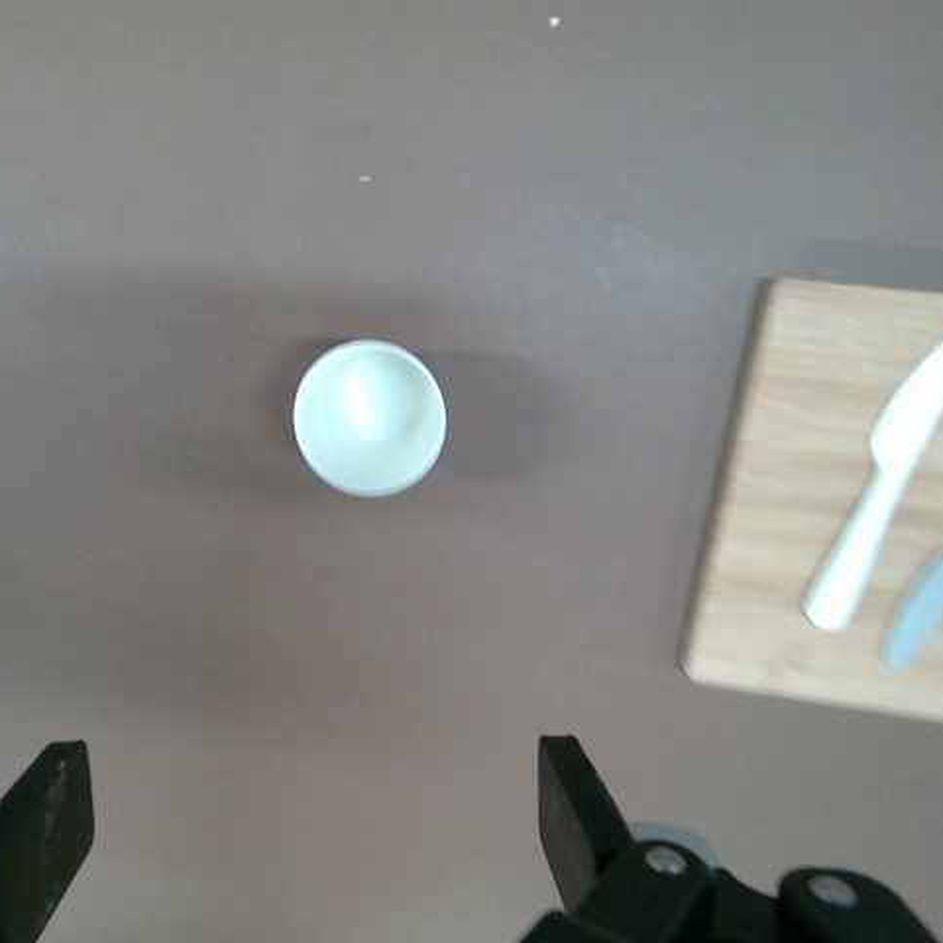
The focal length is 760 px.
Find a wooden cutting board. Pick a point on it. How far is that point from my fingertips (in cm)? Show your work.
Where the fingertips would meet: pixel (314, 751), depth ≈ 16.4 cm
Wooden cutting board: pixel (800, 531), depth ≈ 42.7 cm
Ahead = object depth - fingertip depth = 42.7 - 16.4 = 26.3 cm
Right of the fingertips ≈ 25.7 cm
Down from the fingertips ≈ -2.8 cm
Distance = sqrt(ahead^2 + right^2 + down^2) = sqrt(26.3^2 + 25.7^2 + (-2.8)^2) = 36.9 cm
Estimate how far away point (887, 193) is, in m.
0.40
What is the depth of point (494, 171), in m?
0.42
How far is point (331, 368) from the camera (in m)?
0.38
